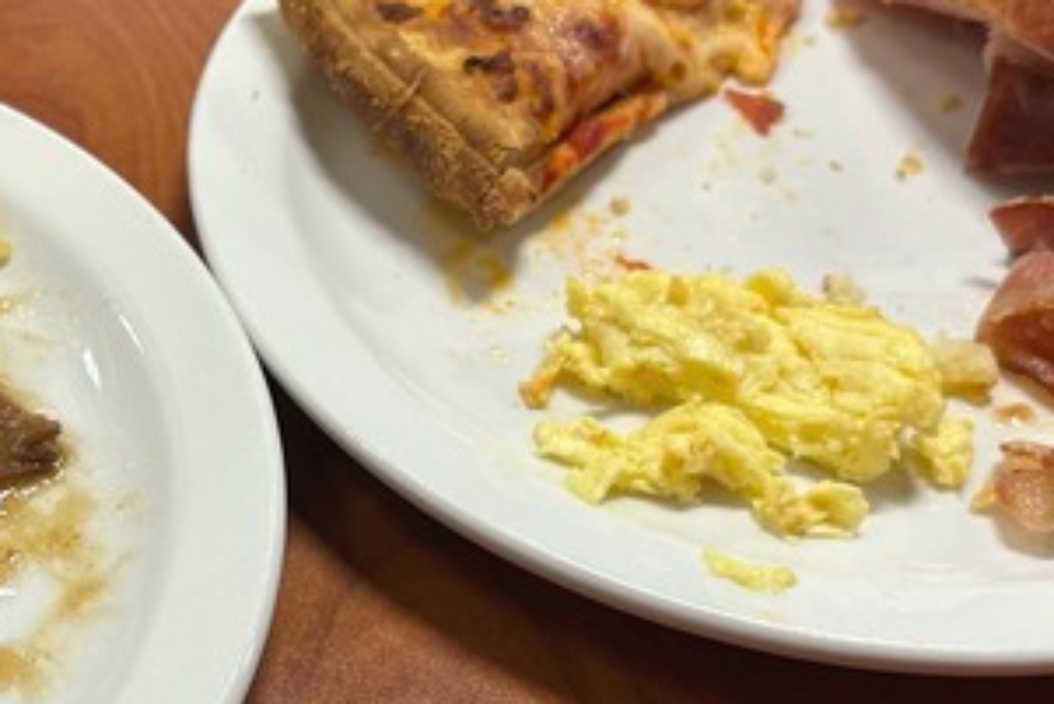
(1) Could you tell me how far apart the pizza crust @ [407, 89] and the scrambled egg @ [754, 397] really are?
Solution: 10.1 cm.
(2) What's the distance to the scrambled egg @ [754, 397] from the camera position?
Solution: 54.9 cm.
(3) Compute the depth of the pizza slice @ [516, 1] in camera coordinates.
Solution: 62.2 cm.
(4) Checking: how far is the spot at pixel [940, 117] from my camera right now?
Solution: 63.4 cm.
(5) I need to know if the pizza crust @ [407, 89] is closer than 100 cm to the camera.
Solution: Yep.
(6) Measure the straight-line distance from the pizza slice @ [516, 1] to the white plate @ [908, 253].
Solution: 9.9 cm.
(7) the depth at the white plate @ [908, 253]?
Solution: 60.4 cm.
